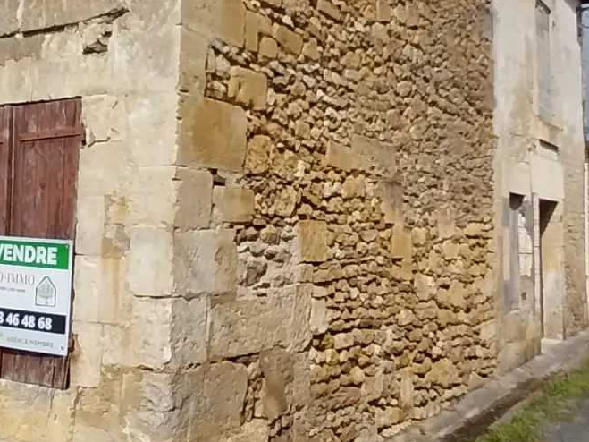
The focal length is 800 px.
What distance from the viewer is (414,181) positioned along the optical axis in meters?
6.74

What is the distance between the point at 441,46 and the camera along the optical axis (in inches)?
293

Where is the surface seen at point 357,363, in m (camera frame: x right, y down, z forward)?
(0.46, 1.01, 5.86)

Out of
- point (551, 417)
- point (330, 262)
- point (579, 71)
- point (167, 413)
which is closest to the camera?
point (167, 413)

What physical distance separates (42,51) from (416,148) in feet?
10.8

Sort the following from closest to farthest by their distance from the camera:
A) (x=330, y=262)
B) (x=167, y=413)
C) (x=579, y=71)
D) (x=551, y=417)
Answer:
(x=167, y=413)
(x=330, y=262)
(x=551, y=417)
(x=579, y=71)

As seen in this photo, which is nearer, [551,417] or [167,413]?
[167,413]

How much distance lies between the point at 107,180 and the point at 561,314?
817cm

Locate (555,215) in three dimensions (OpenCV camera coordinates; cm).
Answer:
(357, -10, 1102)

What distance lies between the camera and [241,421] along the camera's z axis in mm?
4685

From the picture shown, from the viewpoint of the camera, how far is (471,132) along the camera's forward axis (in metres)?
8.02

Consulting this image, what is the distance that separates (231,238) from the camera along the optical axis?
181 inches

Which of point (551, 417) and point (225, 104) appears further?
point (551, 417)

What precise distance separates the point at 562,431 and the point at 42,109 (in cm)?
468

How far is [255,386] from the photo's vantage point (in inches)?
189

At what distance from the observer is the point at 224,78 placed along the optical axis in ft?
15.0

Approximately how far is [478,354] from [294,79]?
3894 mm

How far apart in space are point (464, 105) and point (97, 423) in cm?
498

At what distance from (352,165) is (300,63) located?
3.03 feet

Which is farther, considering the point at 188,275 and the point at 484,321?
the point at 484,321

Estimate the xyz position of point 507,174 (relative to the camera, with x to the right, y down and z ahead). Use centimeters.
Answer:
(236, -54, 892)

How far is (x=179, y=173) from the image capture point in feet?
13.9

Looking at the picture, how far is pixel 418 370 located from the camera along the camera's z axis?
6.77 meters
